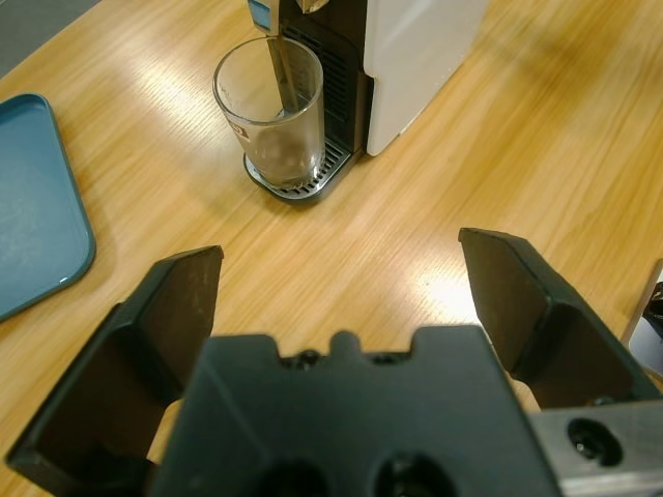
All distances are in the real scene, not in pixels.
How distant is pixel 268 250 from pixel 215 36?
27.5 centimetres

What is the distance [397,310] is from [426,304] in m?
0.026

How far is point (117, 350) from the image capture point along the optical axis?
0.070 metres

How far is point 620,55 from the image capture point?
35.2 centimetres

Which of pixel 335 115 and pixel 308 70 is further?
pixel 335 115

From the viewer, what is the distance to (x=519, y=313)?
0.274ft

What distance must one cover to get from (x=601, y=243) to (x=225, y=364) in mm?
354

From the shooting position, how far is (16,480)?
226 mm

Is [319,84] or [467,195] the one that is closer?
[319,84]

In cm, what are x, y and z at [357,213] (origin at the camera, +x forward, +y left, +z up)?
(29.3, -1.9, 5.2)

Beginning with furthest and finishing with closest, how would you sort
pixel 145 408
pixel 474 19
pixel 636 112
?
pixel 636 112, pixel 474 19, pixel 145 408

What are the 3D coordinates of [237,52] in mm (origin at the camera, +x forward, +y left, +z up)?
(211, 69, 149)

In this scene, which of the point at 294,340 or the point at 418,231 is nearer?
the point at 294,340

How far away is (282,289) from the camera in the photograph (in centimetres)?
27.2

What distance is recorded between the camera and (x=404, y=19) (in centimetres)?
18.6

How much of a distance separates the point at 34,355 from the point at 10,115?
271mm

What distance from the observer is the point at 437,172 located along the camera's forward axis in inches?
12.04

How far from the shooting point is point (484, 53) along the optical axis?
1.148 feet

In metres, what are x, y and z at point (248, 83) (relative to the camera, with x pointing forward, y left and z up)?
(0.235, 0.069, 0.142)

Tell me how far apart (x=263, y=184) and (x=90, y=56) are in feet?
0.959

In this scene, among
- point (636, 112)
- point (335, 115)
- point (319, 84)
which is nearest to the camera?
point (319, 84)

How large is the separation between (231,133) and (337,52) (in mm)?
162

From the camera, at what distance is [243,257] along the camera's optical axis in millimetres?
281
